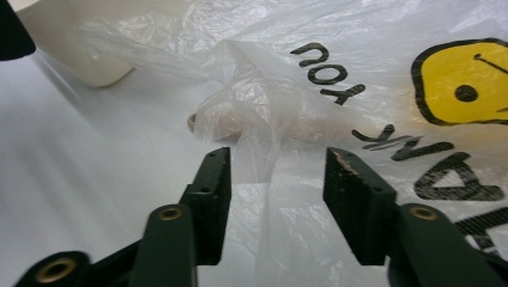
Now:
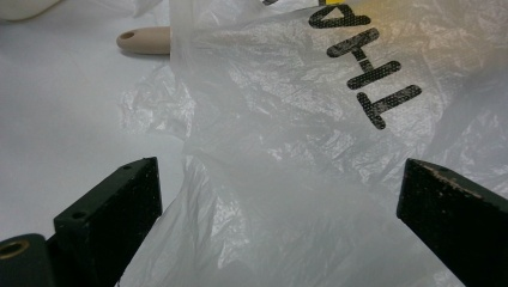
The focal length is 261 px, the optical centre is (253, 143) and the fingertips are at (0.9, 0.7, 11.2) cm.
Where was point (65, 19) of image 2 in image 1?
[140, 88]
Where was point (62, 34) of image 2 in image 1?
[138, 104]
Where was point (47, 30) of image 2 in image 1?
[126, 97]
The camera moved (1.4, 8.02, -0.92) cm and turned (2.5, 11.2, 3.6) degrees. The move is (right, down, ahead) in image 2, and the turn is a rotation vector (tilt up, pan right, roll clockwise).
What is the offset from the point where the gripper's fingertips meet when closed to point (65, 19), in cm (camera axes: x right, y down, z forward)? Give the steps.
Same point in image 1: (140, 88)
Lens distortion: small
Without the rotation = (140, 88) rotated by (-2.5, -11.2, -3.6) degrees = (71, 104)
Parallax in y = 104 − 19 = 85 px
Pixels from centre = 104 − 143 = -39 px
Depth = (focal length × move down − pixels from centre × move ahead) ÷ parallax = (261 × 8.02 − (-39) × (-0.92)) ÷ 85 = (2093.22 − 35.88) ÷ 85 = 2057.34 ÷ 85 = 24.2 cm
Right of the camera ≈ -17.7 cm
Down from the camera ≈ -11.6 cm
From the fingertips = (right, down, depth) − fingertips = (-17.7, -11.6, 24.2) − (0.9, 0.7, 11.2) = (-18.6, -12.3, 13.0) cm
Between the fingers? no
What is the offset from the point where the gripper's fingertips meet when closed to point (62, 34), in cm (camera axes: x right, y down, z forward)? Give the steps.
Same point in image 1: (138, 104)
Lens distortion: small
Without the rotation = (138, 104) rotated by (-2.5, -11.2, -3.6) degrees = (69, 122)
Parallax in y = 122 − 34 = 88 px
Pixels from centre = 122 − 143 = -21 px
Depth = (focal length × move down − pixels from centre × move ahead) ÷ parallax = (261 × 8.02 − (-21) × (-0.92)) ÷ 88 = (2093.22 − 19.32) ÷ 88 = 2073.9 ÷ 88 = 23.6 cm
Right of the camera ≈ -17.4 cm
Down from the camera ≈ -10.0 cm
From the fingertips = (right, down, depth) − fingertips = (-17.4, -10.0, 23.6) − (0.9, 0.7, 11.2) = (-18.3, -10.7, 12.4) cm
Between the fingers? no
